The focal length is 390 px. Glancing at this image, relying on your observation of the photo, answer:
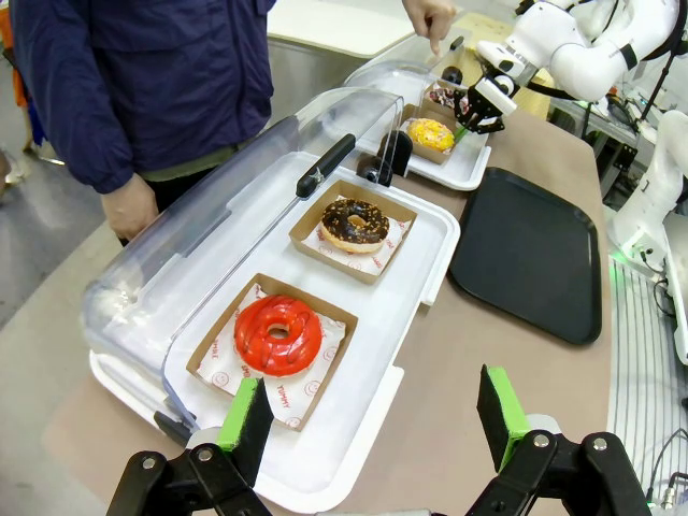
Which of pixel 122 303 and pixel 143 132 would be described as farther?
pixel 143 132

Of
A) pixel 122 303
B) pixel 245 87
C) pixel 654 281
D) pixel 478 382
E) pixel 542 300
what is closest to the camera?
pixel 122 303

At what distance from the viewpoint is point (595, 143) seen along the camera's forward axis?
180.6 centimetres

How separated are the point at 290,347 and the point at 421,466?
0.183m

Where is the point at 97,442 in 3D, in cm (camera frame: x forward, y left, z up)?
(31.9, 25.7, -18.6)

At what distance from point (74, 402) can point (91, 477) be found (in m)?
0.089

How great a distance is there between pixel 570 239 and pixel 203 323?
0.618 m

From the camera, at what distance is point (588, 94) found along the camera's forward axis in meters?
0.537

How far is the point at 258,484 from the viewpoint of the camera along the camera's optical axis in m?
0.307

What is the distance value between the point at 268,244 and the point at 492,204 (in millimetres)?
398

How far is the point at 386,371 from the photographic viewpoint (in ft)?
1.310

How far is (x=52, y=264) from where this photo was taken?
4.872ft

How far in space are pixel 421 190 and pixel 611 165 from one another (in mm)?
1744

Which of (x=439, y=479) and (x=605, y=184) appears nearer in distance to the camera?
(x=439, y=479)

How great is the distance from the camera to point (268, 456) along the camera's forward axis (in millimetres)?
340

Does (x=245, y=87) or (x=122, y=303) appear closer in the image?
(x=122, y=303)

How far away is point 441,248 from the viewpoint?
0.536 meters

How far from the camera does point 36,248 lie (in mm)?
1516

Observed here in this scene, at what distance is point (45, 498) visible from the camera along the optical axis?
871 millimetres

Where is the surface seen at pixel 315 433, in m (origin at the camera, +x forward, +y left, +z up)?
(0.362, 0.028, -0.169)

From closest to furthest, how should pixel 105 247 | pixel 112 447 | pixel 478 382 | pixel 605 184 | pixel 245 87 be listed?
pixel 112 447 → pixel 478 382 → pixel 245 87 → pixel 105 247 → pixel 605 184

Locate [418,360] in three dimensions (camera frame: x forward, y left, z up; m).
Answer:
(0.437, -0.087, -0.112)

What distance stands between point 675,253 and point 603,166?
1.299 metres
